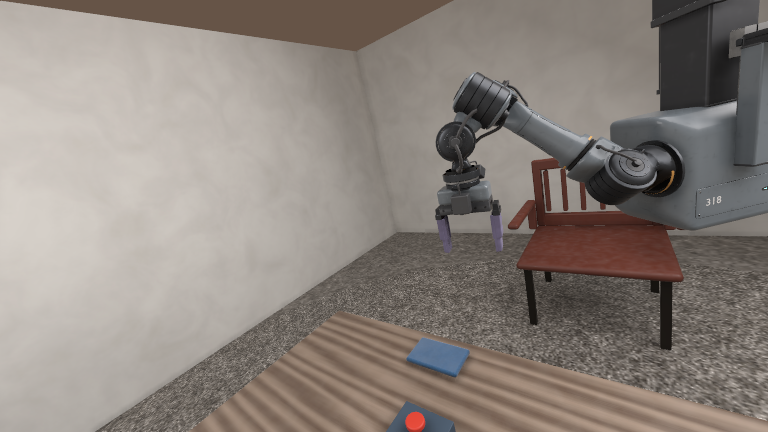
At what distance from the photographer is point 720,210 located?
658 mm

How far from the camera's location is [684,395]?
4.450 ft

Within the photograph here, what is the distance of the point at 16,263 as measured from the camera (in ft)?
5.709

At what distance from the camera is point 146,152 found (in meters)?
2.234

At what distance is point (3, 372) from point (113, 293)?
594 millimetres

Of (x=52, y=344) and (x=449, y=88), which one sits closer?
(x=52, y=344)

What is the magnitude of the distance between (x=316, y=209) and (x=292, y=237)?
45.7cm

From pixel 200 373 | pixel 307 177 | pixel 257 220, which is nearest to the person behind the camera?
pixel 200 373

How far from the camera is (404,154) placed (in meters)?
4.165

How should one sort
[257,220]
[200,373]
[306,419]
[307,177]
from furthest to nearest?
[307,177] → [257,220] → [200,373] → [306,419]

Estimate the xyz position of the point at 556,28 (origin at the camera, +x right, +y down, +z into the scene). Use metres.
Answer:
(1.613, -1.753, 2.740)

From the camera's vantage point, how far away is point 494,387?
76.2 centimetres

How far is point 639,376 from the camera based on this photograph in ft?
4.897

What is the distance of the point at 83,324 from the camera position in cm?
195.0

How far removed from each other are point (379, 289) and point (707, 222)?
8.444 ft

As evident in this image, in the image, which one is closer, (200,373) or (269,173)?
(200,373)

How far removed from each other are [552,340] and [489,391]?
1.389m

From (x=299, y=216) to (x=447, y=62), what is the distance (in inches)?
97.10

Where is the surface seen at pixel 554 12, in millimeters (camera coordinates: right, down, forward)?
(1578, -1883, 2711)

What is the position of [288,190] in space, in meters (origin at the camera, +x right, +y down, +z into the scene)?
(-1.039, -0.277, 3.188)

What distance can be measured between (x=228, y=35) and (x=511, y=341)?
3486 millimetres

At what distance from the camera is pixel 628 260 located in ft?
5.426

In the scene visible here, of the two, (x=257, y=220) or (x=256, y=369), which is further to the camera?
(x=257, y=220)
